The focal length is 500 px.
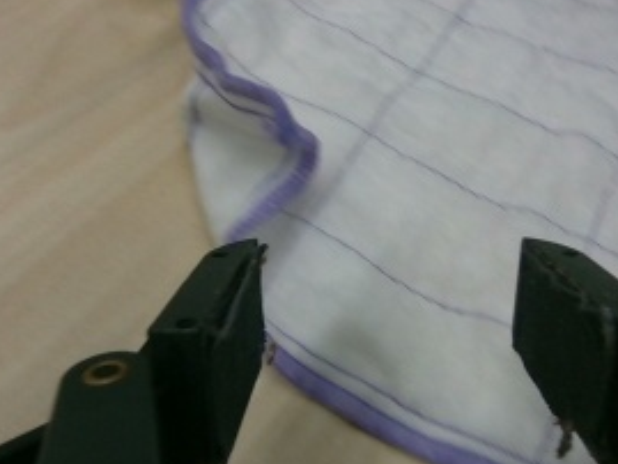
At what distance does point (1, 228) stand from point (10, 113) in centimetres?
4.9

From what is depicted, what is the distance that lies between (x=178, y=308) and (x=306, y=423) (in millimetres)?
74

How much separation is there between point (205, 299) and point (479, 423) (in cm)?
9.7

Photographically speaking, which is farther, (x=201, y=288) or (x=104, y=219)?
(x=104, y=219)

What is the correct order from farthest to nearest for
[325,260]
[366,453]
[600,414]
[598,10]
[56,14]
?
[598,10] → [56,14] → [325,260] → [366,453] → [600,414]

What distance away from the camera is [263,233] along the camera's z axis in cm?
16.5

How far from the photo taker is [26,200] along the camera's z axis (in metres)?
0.168

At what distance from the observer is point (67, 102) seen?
7.49 inches

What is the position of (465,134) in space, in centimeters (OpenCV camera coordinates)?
(6.2, -3.8, 19.1)

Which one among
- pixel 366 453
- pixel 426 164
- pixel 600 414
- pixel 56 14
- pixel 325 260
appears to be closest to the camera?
pixel 600 414

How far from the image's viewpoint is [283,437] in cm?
13.3

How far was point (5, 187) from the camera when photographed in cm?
17.0

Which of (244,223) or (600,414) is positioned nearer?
(600,414)

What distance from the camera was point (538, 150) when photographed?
0.621 feet

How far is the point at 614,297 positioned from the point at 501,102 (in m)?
0.148

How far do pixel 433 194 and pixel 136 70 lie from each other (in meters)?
0.125

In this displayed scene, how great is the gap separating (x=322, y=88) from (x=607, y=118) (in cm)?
12.1

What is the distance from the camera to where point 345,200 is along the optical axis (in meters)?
0.173

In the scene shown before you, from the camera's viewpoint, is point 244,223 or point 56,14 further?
point 56,14

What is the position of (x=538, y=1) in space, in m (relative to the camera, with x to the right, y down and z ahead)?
(0.114, -0.114, 0.238)

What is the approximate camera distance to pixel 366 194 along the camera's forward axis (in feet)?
0.573

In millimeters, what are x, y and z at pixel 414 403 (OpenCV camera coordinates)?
(30, 49, 139)

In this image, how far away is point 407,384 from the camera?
5.57 inches
